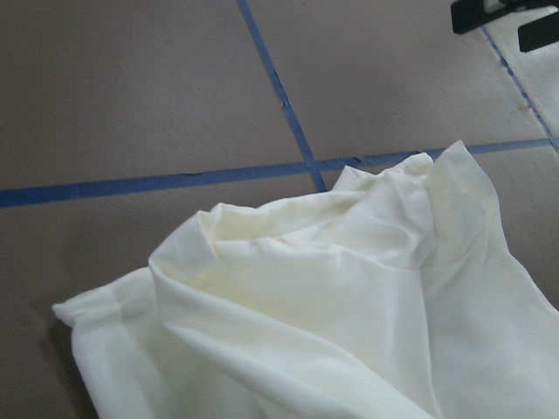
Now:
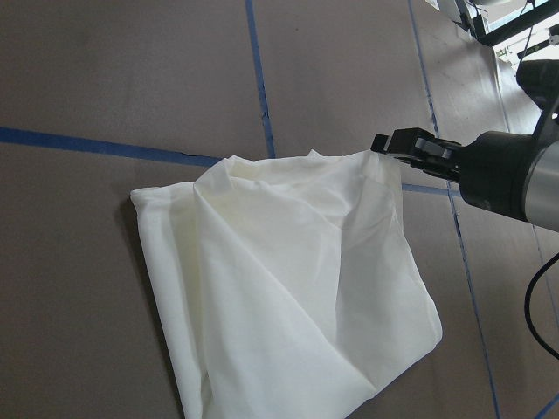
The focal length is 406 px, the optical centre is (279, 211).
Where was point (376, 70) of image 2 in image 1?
[413, 24]
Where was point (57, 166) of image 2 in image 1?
[13, 229]
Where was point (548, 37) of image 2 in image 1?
out of view
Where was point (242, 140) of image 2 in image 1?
[262, 140]
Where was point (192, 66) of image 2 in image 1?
[178, 70]
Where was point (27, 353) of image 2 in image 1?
out of view
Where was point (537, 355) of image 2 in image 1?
out of view
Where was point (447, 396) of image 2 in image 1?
out of view
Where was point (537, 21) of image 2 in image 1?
out of view
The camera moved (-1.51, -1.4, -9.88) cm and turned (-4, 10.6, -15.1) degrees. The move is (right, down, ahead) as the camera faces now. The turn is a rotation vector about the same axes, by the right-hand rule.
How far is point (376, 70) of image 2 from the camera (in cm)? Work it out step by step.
Same point in image 1: (413, 24)
Lens distortion: small
Corrected for the turn = (413, 24) rotated by (4, -10.6, 15.1) degrees = (383, 31)
Disparity in y = 31 - 70 = -39 px
Pixels from centre = 31 - 211 = -180 px
Depth = (focal length × move down - pixels from centre × move ahead) / disparity = (406 × (-1.4) - (-180) × (-9.88)) / (-39) = (-568.4 - 1778.4) / (-39) = -2346.8 / (-39) = 60.2 cm
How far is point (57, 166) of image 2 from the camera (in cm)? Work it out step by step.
Same point in image 1: (13, 229)
Lens distortion: small
Corrected for the turn = (13, 229) rotated by (4, -10.6, 15.1) degrees = (-102, 109)
Disparity in x = -102 - 57 = -159 px
Pixels from centre = -102 - 279 = -381 px
Depth = (focal length × move right - pixels from centre × move ahead) / disparity = (406 × (-1.51) - (-381) × (-9.88)) / (-159) = (-613.06 - 3764.28) / (-159) = -4377.34 / (-159) = 27.5 cm
